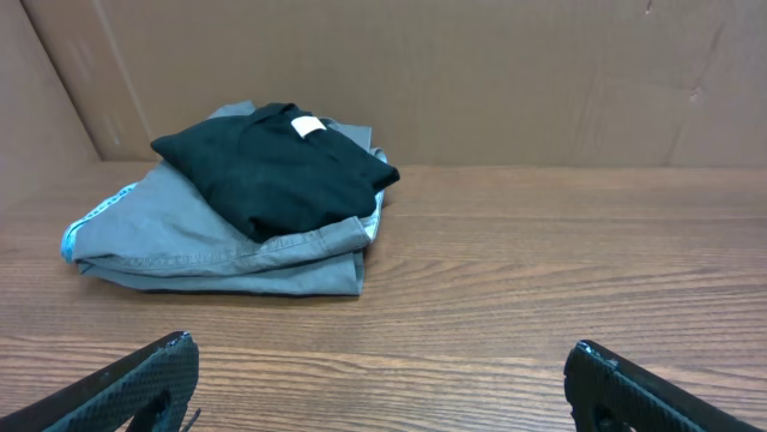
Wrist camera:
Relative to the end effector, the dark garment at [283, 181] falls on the left.
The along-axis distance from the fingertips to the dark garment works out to twenty-seven centimetres.
